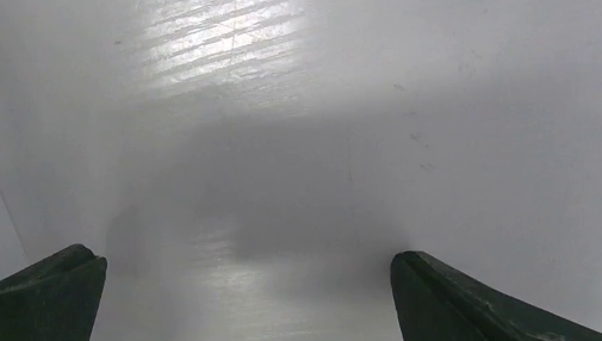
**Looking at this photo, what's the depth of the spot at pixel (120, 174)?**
151 mm.

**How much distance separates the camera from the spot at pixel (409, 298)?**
138 mm.

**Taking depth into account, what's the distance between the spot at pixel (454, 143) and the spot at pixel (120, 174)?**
96 mm.

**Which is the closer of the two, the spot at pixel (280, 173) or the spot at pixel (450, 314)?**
The spot at pixel (450, 314).

